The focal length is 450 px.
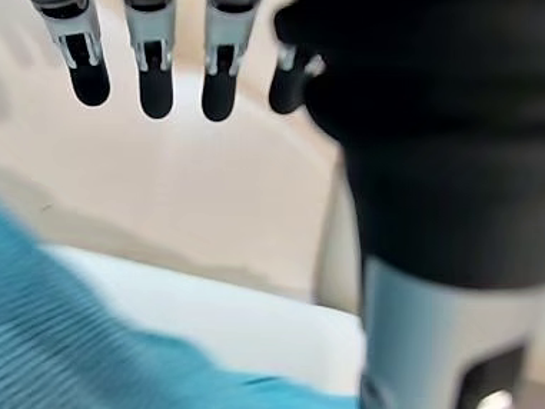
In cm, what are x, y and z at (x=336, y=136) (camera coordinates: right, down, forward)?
(0.9, -1.0, 6.5)

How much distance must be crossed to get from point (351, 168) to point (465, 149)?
0.016 m

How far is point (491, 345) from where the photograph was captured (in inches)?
2.64

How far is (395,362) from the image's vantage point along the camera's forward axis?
7.4cm

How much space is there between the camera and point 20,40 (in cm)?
26.5

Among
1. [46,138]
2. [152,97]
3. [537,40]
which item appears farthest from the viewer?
[46,138]

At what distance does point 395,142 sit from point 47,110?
0.283m

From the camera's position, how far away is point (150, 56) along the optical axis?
165 mm

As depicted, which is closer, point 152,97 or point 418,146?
point 418,146

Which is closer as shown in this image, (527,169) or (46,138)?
(527,169)

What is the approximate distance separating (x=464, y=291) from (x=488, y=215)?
0.038 ft

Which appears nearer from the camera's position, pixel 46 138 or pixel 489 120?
pixel 489 120

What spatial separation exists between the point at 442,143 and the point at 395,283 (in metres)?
0.022

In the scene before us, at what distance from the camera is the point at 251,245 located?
432 mm

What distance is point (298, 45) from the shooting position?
0.205ft

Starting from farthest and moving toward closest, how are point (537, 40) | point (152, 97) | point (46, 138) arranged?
1. point (46, 138)
2. point (152, 97)
3. point (537, 40)

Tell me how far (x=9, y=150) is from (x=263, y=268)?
258 mm

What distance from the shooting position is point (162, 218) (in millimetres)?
354

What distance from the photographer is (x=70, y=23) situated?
0.414ft

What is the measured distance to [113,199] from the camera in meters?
0.321

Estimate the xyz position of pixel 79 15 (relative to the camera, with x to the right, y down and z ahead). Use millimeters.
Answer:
(-56, -55, 122)

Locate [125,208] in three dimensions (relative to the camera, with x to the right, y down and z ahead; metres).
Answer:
(-0.111, 0.003, 0.328)

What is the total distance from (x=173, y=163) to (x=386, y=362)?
0.994 feet
